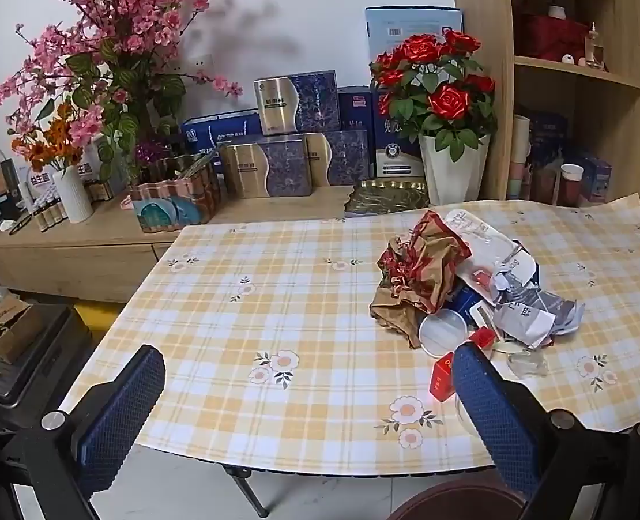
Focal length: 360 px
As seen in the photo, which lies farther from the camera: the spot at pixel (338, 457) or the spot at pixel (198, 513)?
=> spot at pixel (198, 513)
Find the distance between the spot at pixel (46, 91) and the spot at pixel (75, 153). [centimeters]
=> 28.1
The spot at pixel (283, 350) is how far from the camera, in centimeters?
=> 47.1
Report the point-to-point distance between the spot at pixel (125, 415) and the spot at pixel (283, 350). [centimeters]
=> 40.0
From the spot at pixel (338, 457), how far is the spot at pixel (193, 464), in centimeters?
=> 65.2
